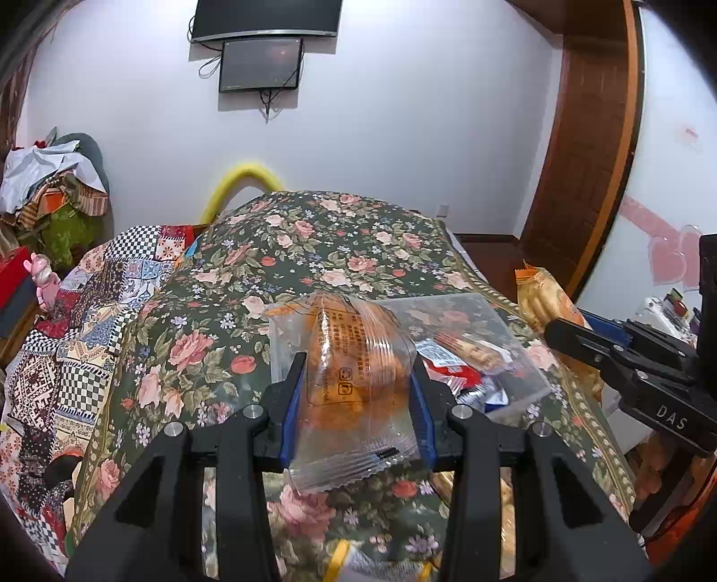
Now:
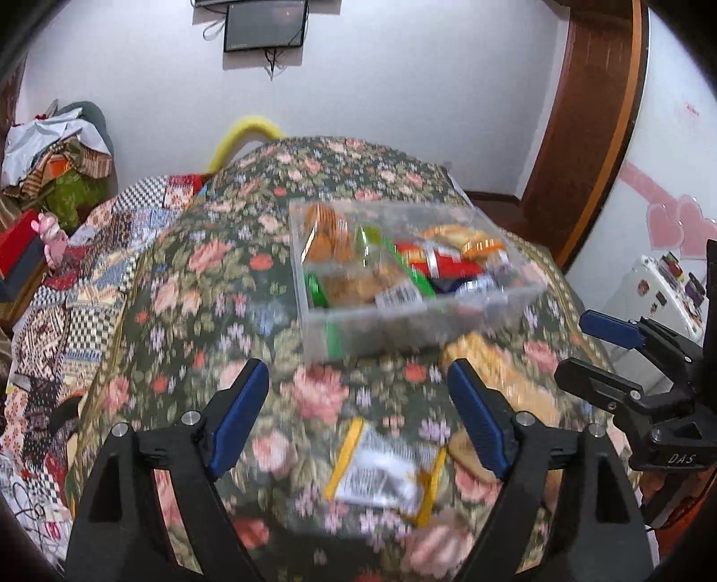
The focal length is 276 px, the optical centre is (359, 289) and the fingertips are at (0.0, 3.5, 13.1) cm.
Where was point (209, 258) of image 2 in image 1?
[190, 354]
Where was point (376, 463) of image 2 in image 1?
out of view
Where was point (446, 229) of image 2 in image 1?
[444, 330]
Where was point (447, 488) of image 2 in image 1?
out of view
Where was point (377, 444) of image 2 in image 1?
[362, 564]
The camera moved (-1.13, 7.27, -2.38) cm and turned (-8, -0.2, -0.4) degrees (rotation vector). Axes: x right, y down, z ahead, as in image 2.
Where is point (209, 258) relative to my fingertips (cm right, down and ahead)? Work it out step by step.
Match in image 1: (190, 354)
Lens distortion: too large to triangulate
Depth ≈ 29.9 cm
Right of the camera ≈ -18.3 cm
Down from the camera ≈ -3.7 cm
From the fingertips = (right, down, depth) − fingertips = (-18.3, -3.7, 29.9) − (0.0, 3.5, 13.1) = (-18.3, -7.2, 16.8) cm
Would the fingertips close on that exact spot? no
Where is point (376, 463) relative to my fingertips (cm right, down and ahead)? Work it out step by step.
Match in image 1: out of view, so can't triangulate
Depth ≈ 15.8 cm
Right of the camera ≈ 1.1 cm
Down from the camera ≈ 11.7 cm
From the fingertips = (right, down, depth) − fingertips = (1.1, 11.7, 15.8) − (0.0, 3.5, 13.1) = (1.1, 8.2, 2.7) cm
Would the fingertips close on that exact spot? no
